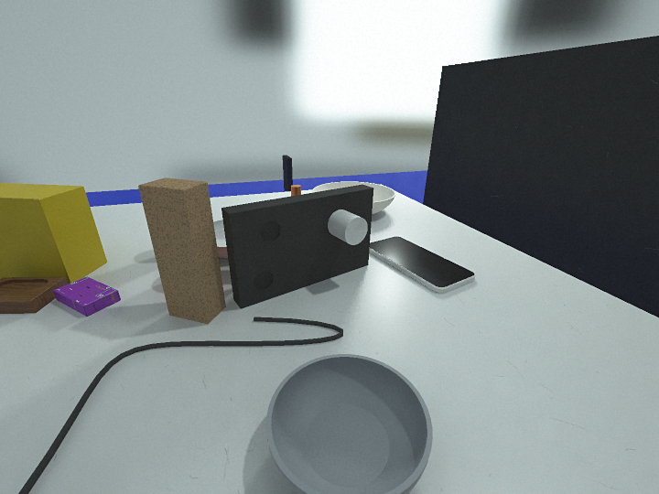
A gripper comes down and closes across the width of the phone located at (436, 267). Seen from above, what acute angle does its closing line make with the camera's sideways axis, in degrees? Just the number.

32

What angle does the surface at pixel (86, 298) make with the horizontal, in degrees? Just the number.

1

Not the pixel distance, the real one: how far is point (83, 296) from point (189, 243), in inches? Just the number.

6

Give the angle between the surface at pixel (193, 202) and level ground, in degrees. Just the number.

90

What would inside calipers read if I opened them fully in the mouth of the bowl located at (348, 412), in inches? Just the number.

4

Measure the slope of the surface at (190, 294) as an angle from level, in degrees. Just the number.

90

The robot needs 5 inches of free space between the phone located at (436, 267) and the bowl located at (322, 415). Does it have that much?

Yes

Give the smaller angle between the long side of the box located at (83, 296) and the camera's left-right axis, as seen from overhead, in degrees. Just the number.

28

